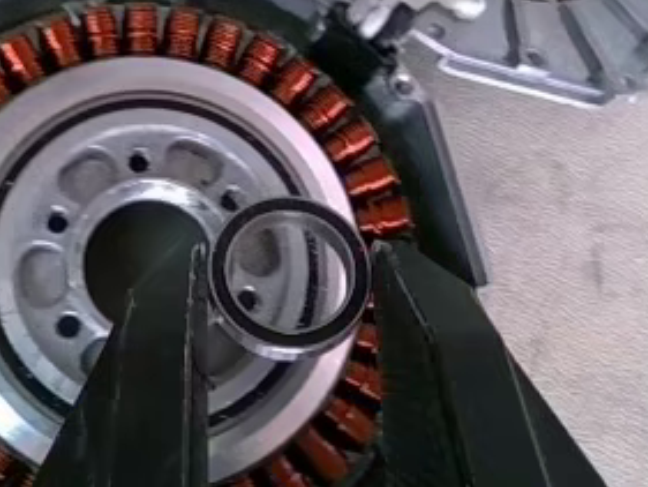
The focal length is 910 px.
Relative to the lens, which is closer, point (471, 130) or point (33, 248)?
point (33, 248)

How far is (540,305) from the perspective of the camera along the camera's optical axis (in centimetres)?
16.0

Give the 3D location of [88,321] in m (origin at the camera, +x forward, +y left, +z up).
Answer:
(0.112, 0.029, -0.010)

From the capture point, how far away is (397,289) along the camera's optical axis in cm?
8.9

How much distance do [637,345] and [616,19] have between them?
0.055 m

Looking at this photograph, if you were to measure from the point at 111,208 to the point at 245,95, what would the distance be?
2.5 centimetres

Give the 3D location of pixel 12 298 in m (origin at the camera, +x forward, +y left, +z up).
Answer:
(0.109, 0.038, -0.007)

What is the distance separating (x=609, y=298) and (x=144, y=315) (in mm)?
105

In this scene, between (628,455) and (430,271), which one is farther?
(628,455)

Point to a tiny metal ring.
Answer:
[291,275]

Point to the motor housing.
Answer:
(118, 282)

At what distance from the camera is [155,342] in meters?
0.077

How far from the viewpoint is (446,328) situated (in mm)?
83

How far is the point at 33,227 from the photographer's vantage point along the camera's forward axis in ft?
0.365

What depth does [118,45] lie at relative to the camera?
12.3cm

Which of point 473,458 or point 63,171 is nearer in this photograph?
point 473,458

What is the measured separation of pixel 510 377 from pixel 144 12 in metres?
0.073

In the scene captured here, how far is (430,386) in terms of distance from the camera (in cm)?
8.0

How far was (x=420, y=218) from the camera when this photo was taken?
132 mm
